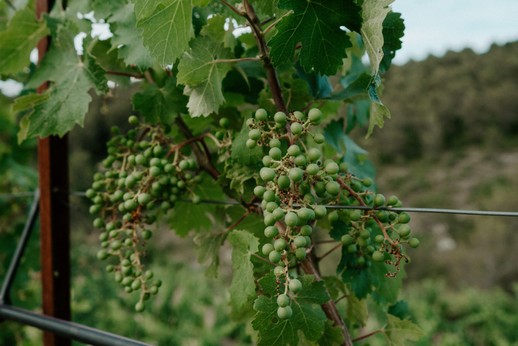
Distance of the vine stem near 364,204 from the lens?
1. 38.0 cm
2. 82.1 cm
1.
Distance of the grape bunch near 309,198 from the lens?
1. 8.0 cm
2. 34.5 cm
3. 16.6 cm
2.
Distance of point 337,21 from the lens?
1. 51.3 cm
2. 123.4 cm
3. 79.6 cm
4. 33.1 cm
4.
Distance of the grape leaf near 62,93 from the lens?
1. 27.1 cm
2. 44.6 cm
2.
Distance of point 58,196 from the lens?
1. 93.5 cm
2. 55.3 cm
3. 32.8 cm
2.
